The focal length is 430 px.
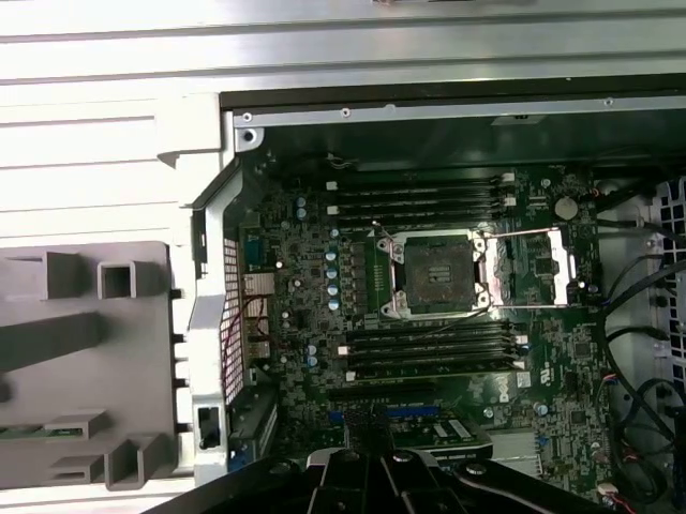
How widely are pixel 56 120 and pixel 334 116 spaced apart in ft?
1.016

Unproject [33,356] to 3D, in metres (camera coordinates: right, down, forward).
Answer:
(-0.213, 0.066, 0.291)

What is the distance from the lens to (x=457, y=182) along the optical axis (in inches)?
14.37

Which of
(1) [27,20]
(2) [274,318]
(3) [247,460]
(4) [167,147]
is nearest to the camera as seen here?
(4) [167,147]

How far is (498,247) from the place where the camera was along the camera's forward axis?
1.200 ft

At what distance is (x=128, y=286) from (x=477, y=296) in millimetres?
298

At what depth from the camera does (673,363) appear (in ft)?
1.216

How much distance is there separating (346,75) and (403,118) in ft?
0.654

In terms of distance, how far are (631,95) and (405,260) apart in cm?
19.2

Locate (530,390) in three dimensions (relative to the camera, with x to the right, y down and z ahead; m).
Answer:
(0.163, 0.111, 0.364)

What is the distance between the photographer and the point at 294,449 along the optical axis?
353 mm

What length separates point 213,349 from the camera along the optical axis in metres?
0.209

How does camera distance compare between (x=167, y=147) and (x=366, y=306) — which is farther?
(x=366, y=306)

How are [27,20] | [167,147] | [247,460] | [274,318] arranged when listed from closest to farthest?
1. [167,147]
2. [247,460]
3. [274,318]
4. [27,20]

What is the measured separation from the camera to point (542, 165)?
1.218 feet

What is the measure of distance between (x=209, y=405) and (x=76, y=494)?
270 mm

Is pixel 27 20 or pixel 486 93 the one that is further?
pixel 27 20

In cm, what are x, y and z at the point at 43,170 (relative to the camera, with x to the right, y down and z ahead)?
(-26.9, -8.2, 38.0)

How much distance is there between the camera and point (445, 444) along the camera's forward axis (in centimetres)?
29.2

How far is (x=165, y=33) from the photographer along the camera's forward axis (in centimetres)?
38.6

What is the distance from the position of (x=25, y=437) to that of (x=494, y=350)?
39.5cm

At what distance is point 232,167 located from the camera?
222mm

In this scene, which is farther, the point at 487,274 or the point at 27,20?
the point at 27,20
